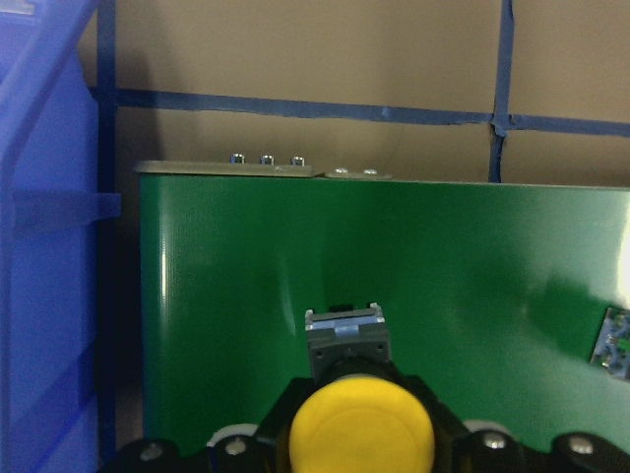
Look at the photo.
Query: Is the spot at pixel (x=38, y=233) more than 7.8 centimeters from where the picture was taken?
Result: yes
